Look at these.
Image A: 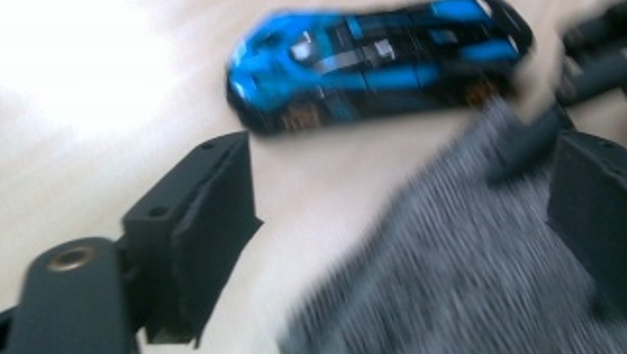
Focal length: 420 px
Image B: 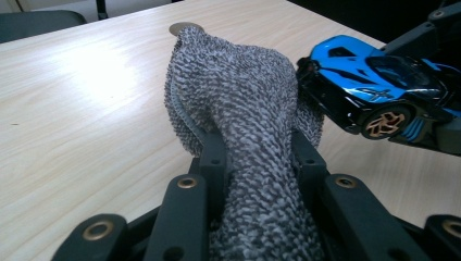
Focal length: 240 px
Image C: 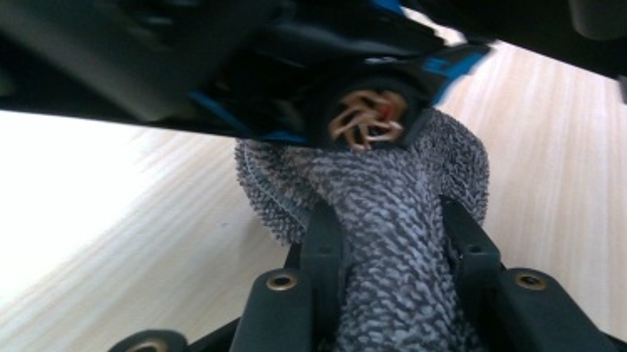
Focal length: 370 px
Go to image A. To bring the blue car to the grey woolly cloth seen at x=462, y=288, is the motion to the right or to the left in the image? right
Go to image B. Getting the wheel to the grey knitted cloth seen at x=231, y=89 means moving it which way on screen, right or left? left
